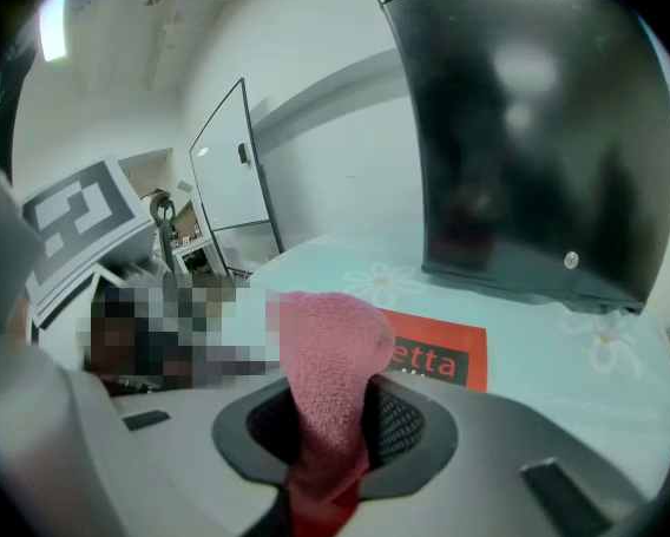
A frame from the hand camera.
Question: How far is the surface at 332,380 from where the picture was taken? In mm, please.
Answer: 64

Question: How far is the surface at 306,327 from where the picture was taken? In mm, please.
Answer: 71

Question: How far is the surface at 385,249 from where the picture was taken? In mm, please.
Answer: 447

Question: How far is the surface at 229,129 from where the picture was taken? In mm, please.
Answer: 849

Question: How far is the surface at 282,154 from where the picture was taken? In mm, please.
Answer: 1051

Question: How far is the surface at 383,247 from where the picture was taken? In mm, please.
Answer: 462

